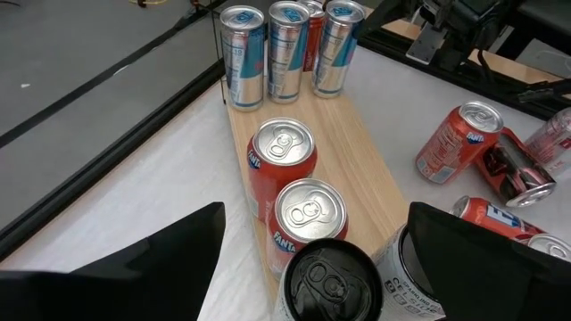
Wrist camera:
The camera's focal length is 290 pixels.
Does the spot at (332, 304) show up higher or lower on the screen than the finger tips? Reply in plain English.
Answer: The spot at (332, 304) is lower in the frame.
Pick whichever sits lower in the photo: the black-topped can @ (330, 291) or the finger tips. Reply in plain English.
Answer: In the photo, the black-topped can @ (330, 291) appears lower than the finger tips.
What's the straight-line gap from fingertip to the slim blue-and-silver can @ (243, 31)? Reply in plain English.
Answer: Straight-line range from the fingertips to the slim blue-and-silver can @ (243, 31): 287 millimeters.
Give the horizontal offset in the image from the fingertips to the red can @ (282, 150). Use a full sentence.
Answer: The left/right gap between the gripper fingers and the red can @ (282, 150) measures 15 millimeters left.
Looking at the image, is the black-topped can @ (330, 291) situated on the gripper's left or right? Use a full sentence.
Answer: For alignment with the black-topped can @ (330, 291), the direction of travel is right.
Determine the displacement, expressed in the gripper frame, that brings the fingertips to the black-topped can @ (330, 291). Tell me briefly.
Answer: Move 13 millimeters right, 62 millimeters down and 25 millimeters forward.
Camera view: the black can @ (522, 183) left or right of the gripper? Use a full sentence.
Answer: In the photo, the black can @ (522, 183) is found to the right of the gripper.
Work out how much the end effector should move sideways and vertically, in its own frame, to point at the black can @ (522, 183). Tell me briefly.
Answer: Move 312 millimeters right and 105 millimeters down.
